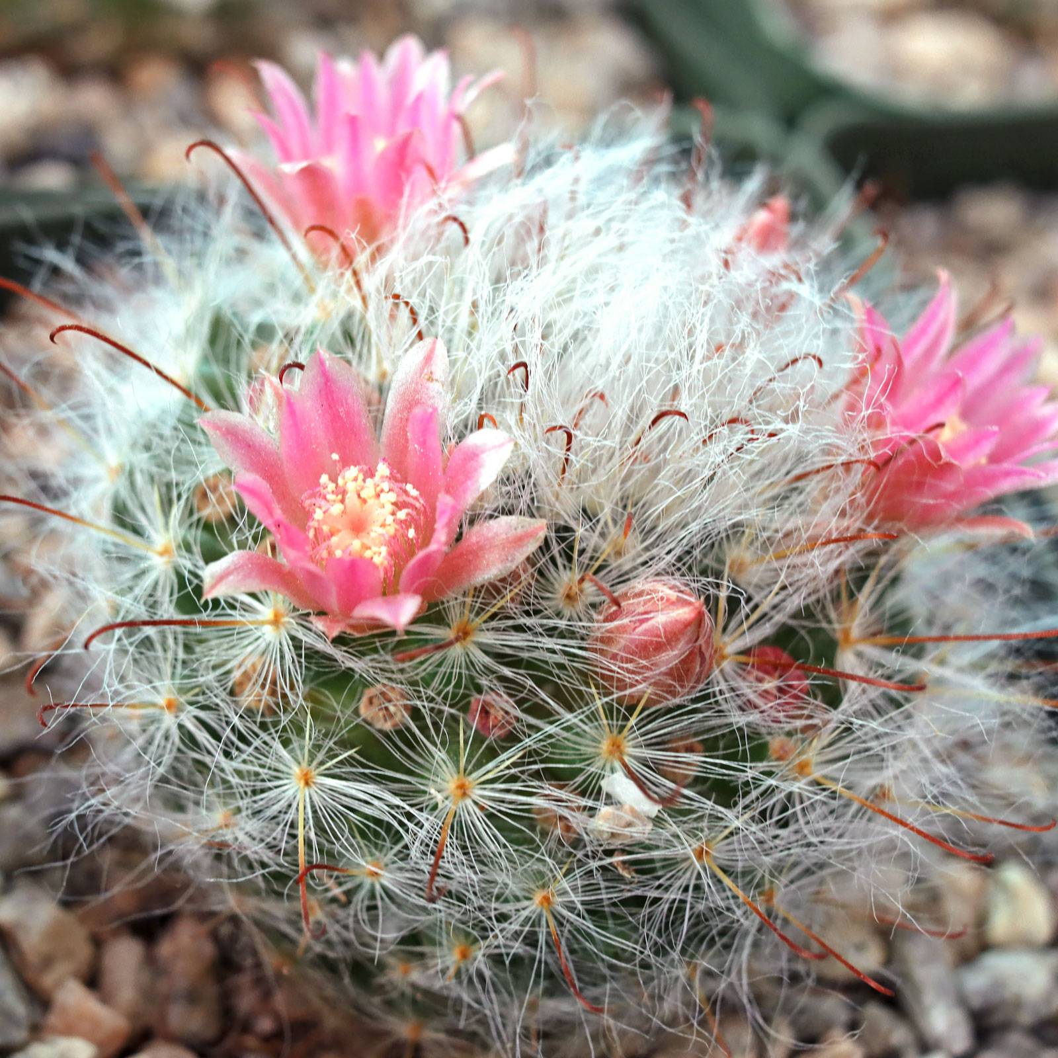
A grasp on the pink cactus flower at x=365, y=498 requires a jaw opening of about 1.6 cm.
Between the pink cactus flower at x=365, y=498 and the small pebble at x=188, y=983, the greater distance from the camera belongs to the small pebble.
